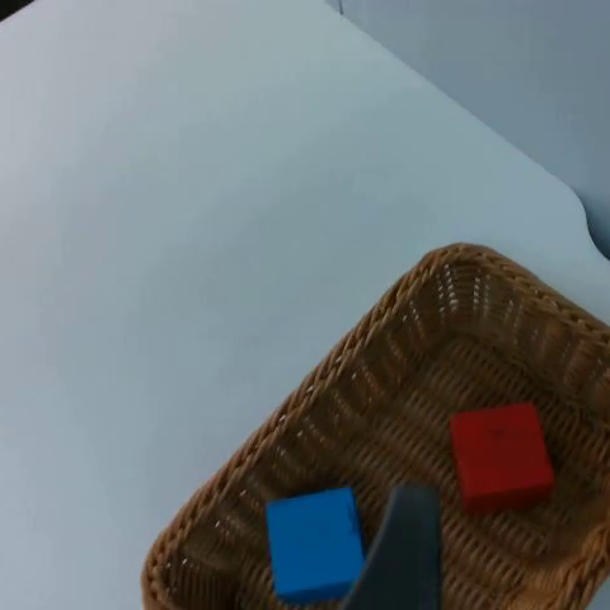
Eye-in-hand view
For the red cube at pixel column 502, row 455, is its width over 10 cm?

No

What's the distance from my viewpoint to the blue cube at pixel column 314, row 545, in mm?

418 mm

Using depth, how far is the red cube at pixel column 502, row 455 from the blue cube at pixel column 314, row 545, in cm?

11.4 cm

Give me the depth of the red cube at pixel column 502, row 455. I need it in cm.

43.3 cm

